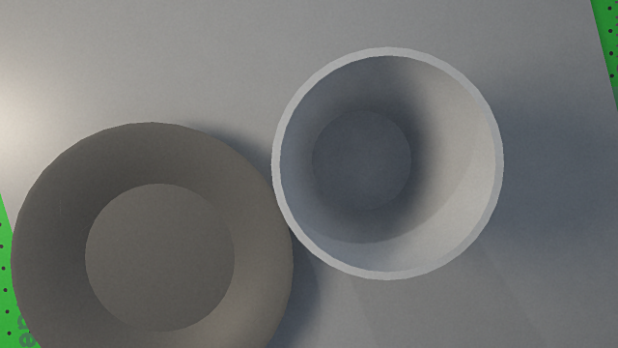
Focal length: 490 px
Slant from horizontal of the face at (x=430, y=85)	81°
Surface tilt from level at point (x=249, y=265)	29°
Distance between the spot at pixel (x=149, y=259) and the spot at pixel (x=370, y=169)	5 inches
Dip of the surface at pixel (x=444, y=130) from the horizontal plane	81°
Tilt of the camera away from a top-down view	3°
